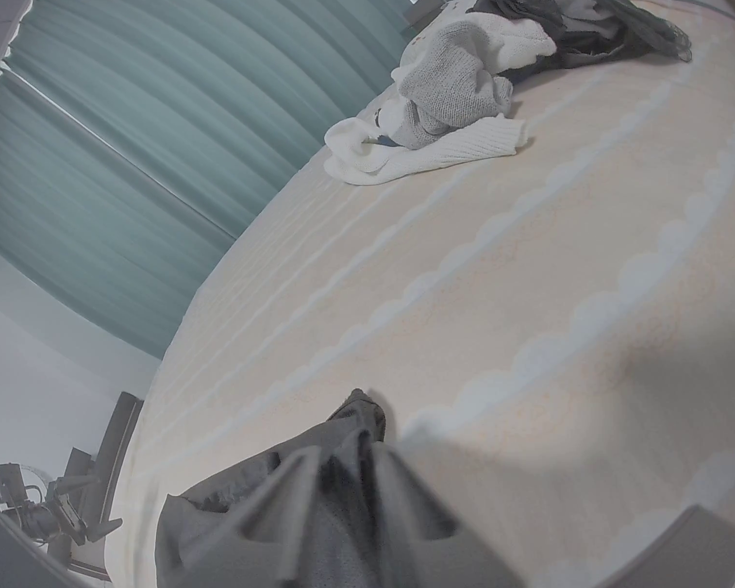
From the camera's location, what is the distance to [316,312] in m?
0.22

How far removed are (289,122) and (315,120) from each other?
141 mm

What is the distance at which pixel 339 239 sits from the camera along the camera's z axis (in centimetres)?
27.9

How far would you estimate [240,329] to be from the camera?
0.34m

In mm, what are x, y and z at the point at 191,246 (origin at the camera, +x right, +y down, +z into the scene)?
(-1169, -344, 1437)

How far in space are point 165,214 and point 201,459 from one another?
5.467 feet

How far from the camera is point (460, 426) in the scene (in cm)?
9.3

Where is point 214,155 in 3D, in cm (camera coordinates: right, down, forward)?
(-83.4, -80.1, 117.1)

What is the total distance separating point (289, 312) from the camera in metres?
0.26

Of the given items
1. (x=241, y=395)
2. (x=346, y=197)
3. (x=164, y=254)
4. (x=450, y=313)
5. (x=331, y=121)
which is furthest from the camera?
(x=164, y=254)

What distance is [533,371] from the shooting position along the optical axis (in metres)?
0.09

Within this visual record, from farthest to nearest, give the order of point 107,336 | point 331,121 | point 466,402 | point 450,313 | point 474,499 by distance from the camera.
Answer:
point 107,336, point 331,121, point 450,313, point 466,402, point 474,499

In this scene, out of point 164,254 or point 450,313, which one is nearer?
point 450,313

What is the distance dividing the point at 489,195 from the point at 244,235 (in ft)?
3.59

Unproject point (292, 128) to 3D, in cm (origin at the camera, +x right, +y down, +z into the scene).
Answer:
(-38.1, -90.6, 120.6)

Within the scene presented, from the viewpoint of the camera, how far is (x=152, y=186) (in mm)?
1141

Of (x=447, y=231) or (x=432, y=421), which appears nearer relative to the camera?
(x=432, y=421)

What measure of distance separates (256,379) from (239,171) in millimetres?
1449

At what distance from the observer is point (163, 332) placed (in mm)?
1780

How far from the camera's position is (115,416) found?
4.295 ft

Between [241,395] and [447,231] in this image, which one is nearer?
[447,231]

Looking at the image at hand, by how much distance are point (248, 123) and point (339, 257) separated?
1.38 m

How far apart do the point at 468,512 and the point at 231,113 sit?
1.63 m
